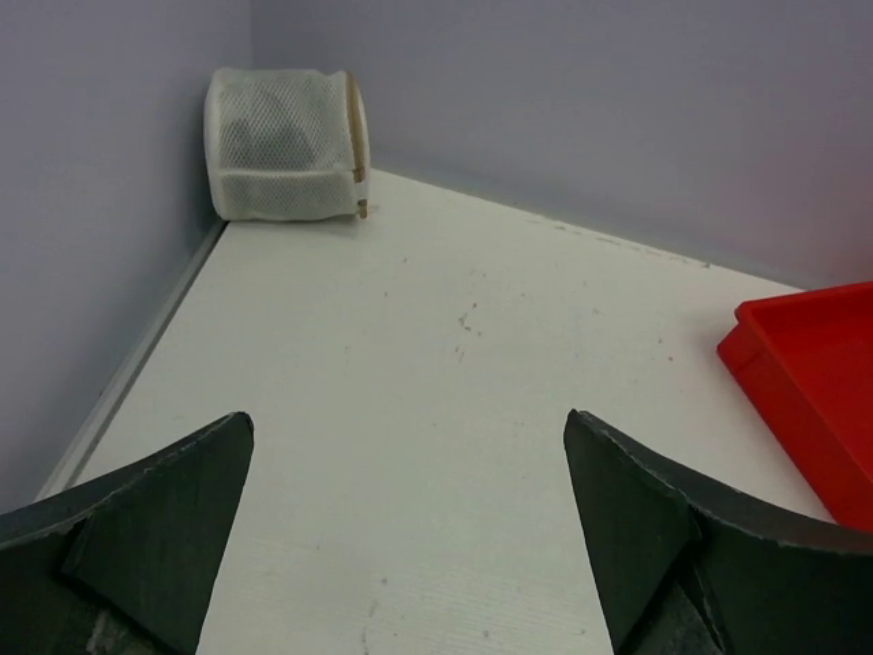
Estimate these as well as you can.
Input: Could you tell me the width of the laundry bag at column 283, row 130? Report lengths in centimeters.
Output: 16.9 centimeters
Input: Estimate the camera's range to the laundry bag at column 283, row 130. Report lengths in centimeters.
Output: 57.1 centimeters
